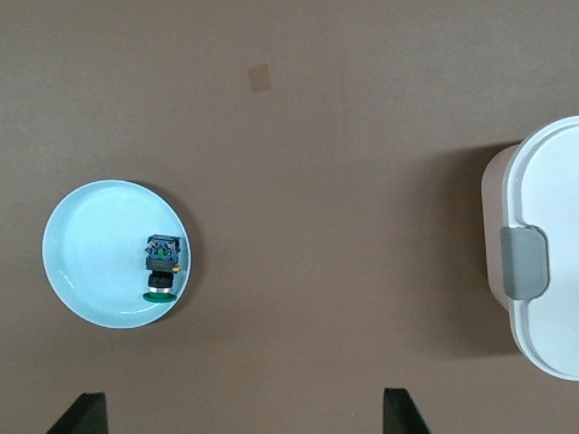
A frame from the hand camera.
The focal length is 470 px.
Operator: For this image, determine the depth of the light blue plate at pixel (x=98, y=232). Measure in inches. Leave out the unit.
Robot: 22.8
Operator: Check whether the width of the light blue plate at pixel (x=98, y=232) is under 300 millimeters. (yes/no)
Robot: yes
